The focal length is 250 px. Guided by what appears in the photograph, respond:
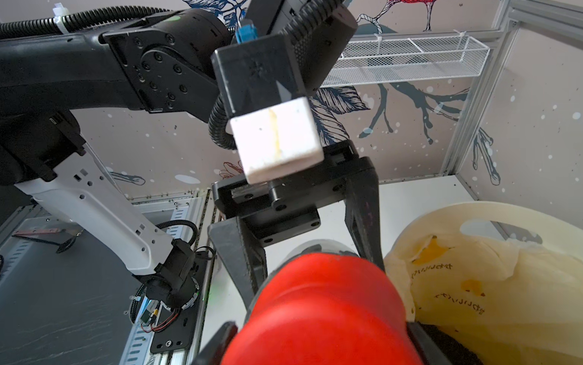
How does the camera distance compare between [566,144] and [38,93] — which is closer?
[38,93]

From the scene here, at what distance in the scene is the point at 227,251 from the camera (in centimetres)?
15.6

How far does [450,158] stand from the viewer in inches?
29.75

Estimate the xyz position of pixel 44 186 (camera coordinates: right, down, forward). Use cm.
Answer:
(-28.6, 0.6, 32.7)

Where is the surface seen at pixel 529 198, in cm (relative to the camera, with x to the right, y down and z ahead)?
(55.8, 3.5, 53.5)

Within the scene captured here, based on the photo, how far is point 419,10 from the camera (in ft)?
1.74

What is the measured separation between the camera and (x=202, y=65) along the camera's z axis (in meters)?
0.20

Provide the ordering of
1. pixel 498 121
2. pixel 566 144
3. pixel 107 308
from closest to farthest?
pixel 566 144, pixel 107 308, pixel 498 121

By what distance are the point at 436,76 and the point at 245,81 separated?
0.55 meters

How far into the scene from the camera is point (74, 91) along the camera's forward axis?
237 millimetres

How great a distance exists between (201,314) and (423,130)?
0.72m

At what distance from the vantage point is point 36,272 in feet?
2.13

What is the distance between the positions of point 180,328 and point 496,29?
2.951ft

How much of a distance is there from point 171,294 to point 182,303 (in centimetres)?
4.2

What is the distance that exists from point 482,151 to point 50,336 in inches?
42.39

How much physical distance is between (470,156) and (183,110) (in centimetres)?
80.0

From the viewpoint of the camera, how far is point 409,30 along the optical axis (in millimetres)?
555

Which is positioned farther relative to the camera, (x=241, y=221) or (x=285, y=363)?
(x=241, y=221)

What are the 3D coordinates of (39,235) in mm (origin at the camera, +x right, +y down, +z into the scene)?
(-650, 131, 729)

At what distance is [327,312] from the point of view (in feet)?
0.22

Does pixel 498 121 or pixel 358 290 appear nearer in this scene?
pixel 358 290

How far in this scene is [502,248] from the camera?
0.29 metres

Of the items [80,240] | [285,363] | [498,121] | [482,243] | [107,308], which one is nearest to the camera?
[285,363]
